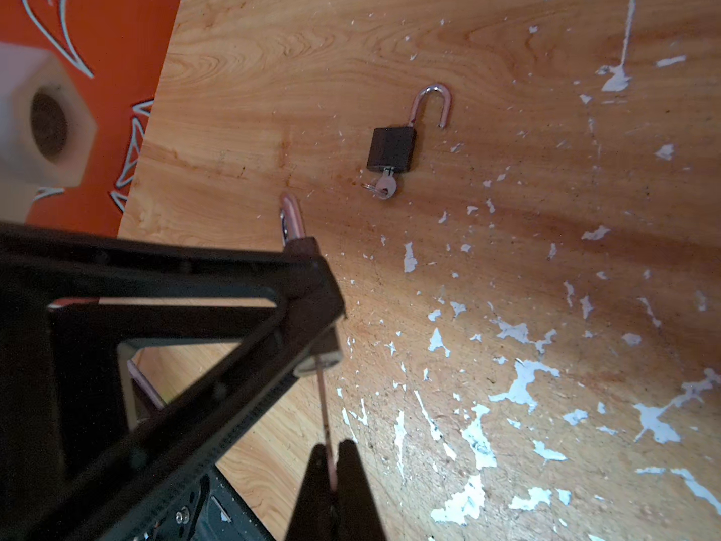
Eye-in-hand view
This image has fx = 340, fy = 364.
<question>I'd like the distance from the camera to the spot at pixel (437, 32). A rough figure will do.</question>
<answer>246 millimeters.</answer>
<question>Need the camera-distance difference: the spot at pixel (318, 422) minus the spot at pixel (552, 210). A rough figure will do.</question>
<answer>63 millimeters.</answer>
<question>If you measured from the camera, would the spot at pixel (324, 495) or the spot at pixel (688, 93) be closer?</question>
<answer>The spot at pixel (324, 495).</answer>
<question>Hey, which is nearer the camera, the spot at pixel (193, 323) or the spot at pixel (639, 366)?</question>
<answer>The spot at pixel (193, 323).</answer>
<question>How distant is the spot at pixel (324, 495) from the spot at pixel (639, 366)? A rough figure will do.</question>
<answer>167 millimeters.</answer>
<question>If I drew a straight line from the spot at pixel (552, 210) to the spot at pixel (437, 32), how long would it be? A rough figure will do.</question>
<answer>148 millimeters.</answer>
